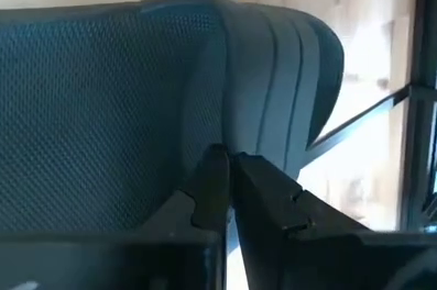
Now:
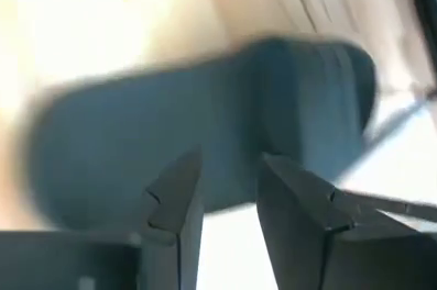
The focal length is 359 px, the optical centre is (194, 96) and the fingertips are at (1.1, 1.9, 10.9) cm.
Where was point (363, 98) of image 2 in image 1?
[323, 95]
